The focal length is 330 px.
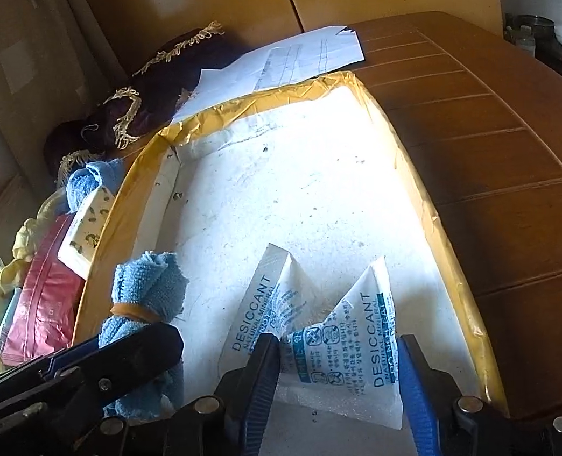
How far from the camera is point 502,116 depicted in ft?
0.700

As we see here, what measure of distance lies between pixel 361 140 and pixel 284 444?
20.4 cm

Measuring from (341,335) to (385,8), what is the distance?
647 mm

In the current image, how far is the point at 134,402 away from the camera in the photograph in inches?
4.19

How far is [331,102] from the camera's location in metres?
0.267

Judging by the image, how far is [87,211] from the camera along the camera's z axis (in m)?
0.230

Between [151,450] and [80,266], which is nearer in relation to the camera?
[151,450]

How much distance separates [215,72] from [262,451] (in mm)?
595

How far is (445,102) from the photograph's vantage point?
0.251m

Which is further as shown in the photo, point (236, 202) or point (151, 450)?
point (236, 202)

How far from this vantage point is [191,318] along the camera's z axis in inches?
7.35

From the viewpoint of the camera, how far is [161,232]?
0.251 metres

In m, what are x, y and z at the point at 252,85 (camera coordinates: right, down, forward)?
(-0.044, -0.195, 0.426)

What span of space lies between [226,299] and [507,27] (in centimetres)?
121.7

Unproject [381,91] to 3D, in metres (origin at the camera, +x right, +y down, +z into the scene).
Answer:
(0.095, -0.138, 0.299)

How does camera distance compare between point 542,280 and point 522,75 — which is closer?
point 542,280

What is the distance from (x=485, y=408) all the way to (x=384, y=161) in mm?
175

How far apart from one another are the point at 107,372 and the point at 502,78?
37.9cm

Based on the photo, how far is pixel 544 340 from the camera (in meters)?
0.104

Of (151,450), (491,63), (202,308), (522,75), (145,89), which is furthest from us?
(145,89)

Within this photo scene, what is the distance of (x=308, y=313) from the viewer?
5.21 inches

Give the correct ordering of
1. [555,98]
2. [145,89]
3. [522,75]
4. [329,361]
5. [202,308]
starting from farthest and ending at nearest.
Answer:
[145,89] > [522,75] > [555,98] > [202,308] > [329,361]

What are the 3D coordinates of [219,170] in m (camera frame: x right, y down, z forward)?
(-0.053, -0.050, 0.279)
